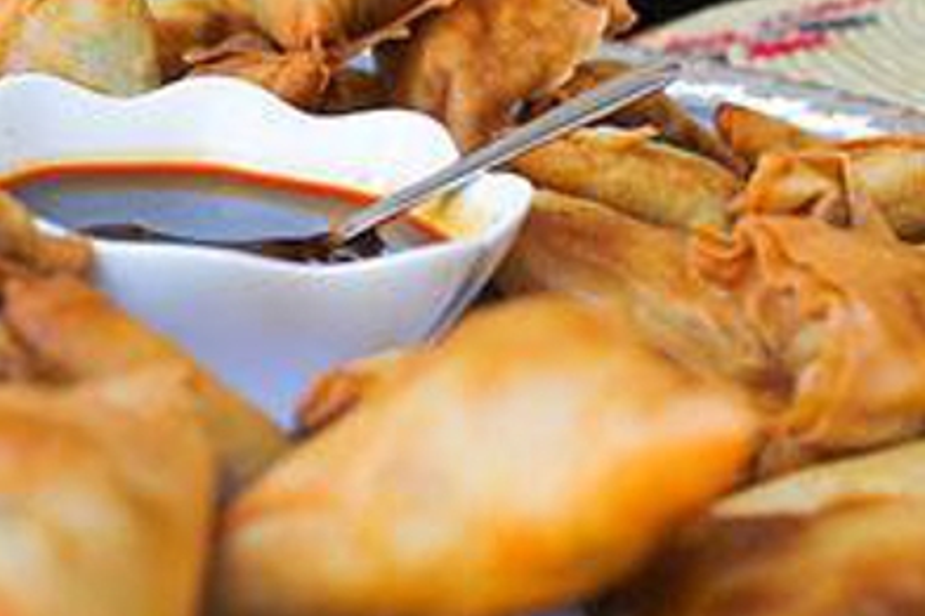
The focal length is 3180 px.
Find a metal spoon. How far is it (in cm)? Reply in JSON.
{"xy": [442, 180], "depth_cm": 61.4}
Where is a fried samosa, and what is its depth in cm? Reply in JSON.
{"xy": [477, 487], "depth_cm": 45.6}
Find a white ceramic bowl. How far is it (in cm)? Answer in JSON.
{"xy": [251, 289], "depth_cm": 56.4}
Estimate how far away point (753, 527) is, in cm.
50.4
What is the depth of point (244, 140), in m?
0.64
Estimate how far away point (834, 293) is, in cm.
57.3
